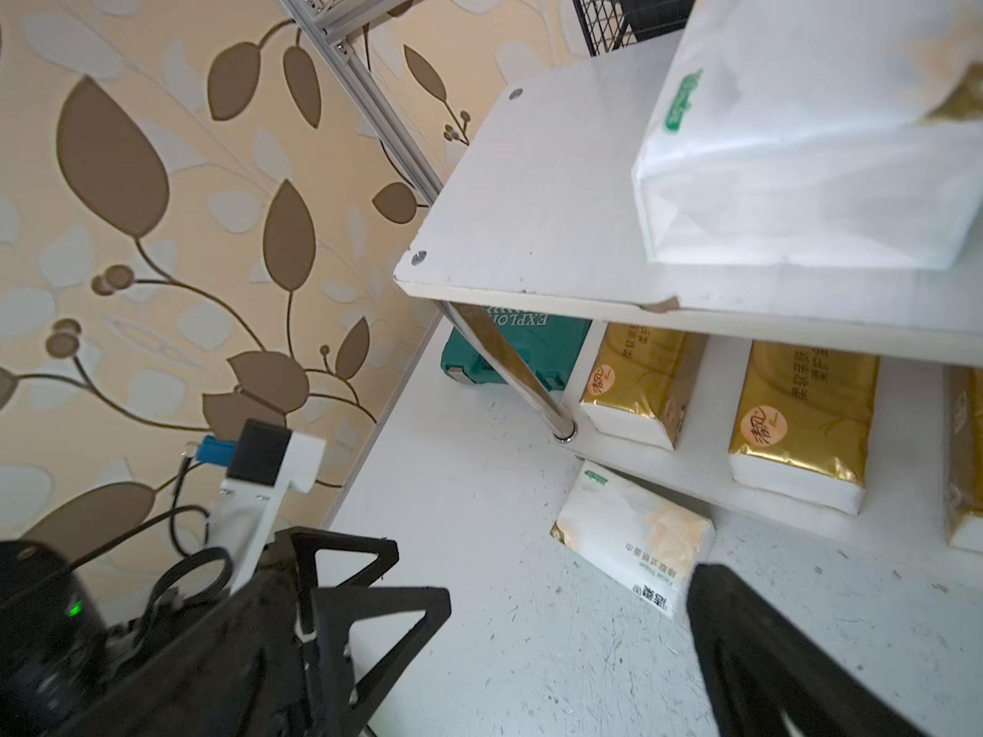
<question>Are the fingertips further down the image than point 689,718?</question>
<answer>no</answer>
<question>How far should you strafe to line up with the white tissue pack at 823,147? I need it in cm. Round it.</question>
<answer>right by 9 cm</answer>
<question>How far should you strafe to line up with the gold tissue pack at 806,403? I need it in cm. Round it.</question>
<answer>right by 24 cm</answer>
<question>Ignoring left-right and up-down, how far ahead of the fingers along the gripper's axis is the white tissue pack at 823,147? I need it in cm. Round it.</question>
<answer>about 6 cm</answer>
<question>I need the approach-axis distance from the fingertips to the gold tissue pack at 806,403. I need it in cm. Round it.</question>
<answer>about 20 cm</answer>
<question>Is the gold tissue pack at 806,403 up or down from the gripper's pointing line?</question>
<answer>down</answer>
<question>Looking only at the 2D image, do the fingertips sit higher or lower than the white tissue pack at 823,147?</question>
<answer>lower</answer>
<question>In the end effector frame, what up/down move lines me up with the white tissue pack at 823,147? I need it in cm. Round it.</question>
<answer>up by 9 cm</answer>
